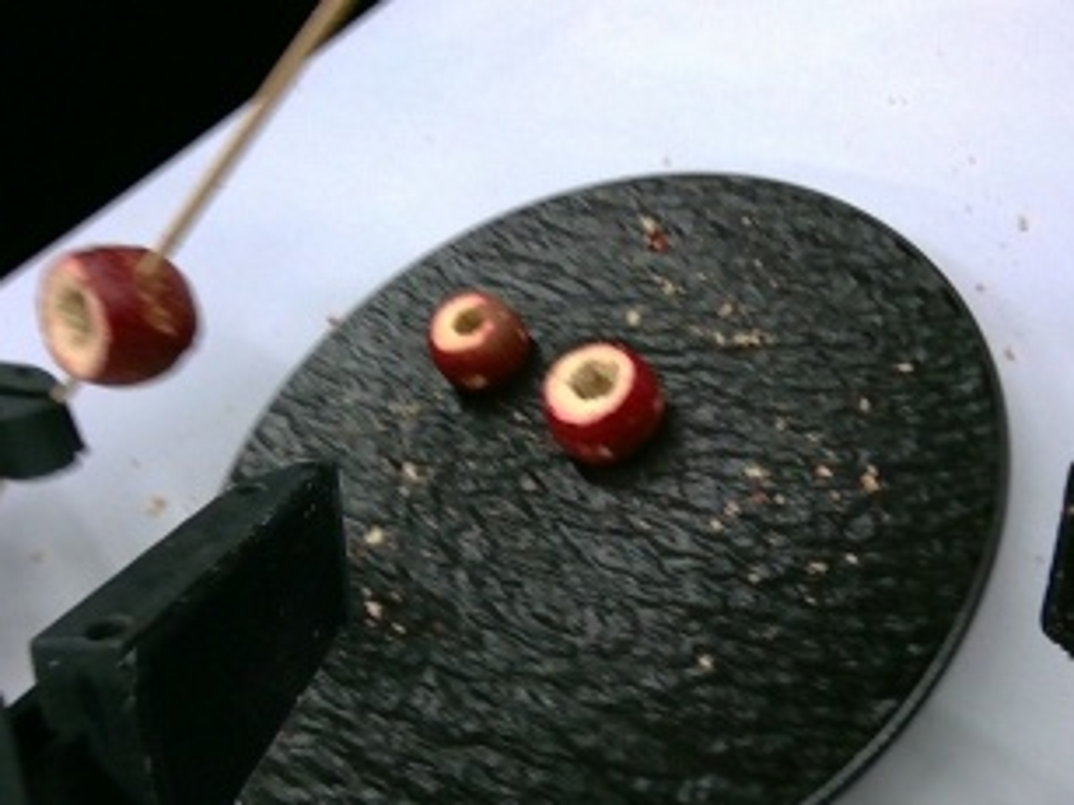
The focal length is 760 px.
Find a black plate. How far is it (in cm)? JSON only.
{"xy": [645, 649], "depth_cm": 16.4}
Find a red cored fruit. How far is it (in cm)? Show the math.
Position in the image: (117, 320)
Opposite edges: (40, 315), (194, 315)
Span in the image = 194 - 40 = 154 px
Real span ≈ 3.2 cm
Depth = focal length * real span / span in the image = 760 * 3.2 / 154 = 15.8 cm
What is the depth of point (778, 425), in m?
0.187
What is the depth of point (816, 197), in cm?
21.6
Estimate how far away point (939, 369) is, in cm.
17.1
